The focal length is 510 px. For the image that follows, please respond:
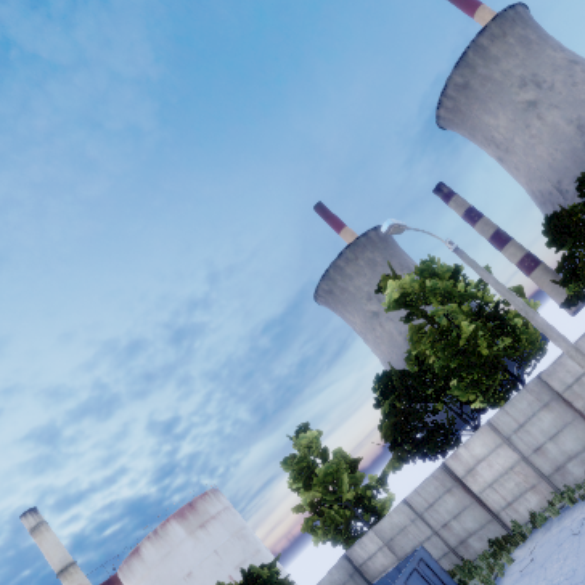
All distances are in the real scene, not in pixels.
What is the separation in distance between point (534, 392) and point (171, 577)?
154 ft

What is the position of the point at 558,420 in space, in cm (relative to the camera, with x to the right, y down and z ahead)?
(938, 448, 1679)

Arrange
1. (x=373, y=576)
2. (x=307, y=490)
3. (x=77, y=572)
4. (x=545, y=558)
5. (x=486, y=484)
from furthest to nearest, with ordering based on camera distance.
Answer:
1. (x=77, y=572)
2. (x=307, y=490)
3. (x=373, y=576)
4. (x=486, y=484)
5. (x=545, y=558)

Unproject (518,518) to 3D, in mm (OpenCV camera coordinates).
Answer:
(8797, 8731, 18570)

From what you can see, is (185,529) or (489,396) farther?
(185,529)

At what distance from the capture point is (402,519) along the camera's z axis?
72.3 feet

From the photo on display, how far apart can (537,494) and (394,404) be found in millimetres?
9493

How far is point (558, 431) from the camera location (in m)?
16.9

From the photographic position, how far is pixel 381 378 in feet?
89.0

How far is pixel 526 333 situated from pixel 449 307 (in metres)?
3.59

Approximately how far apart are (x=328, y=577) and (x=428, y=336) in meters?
12.5

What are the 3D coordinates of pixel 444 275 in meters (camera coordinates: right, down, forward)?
(6.72, -0.70, 21.65)

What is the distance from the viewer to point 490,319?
19.2 meters

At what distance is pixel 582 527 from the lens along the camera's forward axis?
13.9 m

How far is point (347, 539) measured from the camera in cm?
2588

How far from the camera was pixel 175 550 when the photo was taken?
2069 inches

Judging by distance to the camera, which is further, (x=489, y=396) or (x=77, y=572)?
(x=77, y=572)

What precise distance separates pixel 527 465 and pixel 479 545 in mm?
4620

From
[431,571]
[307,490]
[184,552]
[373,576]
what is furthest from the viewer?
[184,552]

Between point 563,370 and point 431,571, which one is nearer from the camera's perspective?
point 563,370

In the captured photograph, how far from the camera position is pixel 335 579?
23.8m

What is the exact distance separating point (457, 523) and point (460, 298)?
9.38m

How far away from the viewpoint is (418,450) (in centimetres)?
2397
